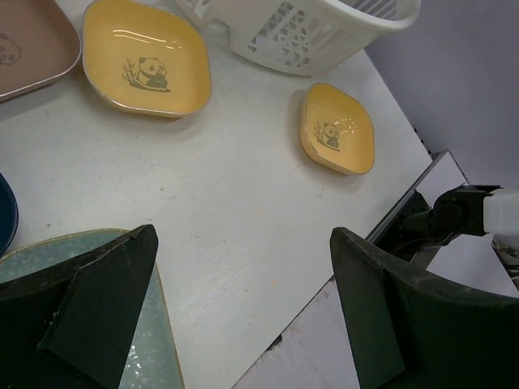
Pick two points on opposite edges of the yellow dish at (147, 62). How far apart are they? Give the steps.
Actual size ~ 14.3 cm
Edges: (84, 50), (208, 66)
Size in the image = sqrt((208 - 84)**2 + (66 - 50)**2) = 125 px
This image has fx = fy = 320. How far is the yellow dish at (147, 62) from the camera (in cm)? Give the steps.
Distance from the camera = focal length * actual size / size in the image = 320 * 14.3 / 125 = 36.6 cm
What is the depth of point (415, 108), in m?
0.710
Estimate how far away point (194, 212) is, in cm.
37.3
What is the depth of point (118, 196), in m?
0.336
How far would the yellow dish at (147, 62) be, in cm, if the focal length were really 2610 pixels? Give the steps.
Distance from the camera = focal length * actual size / size in the image = 2610 * 14.3 / 125 = 298.6 cm
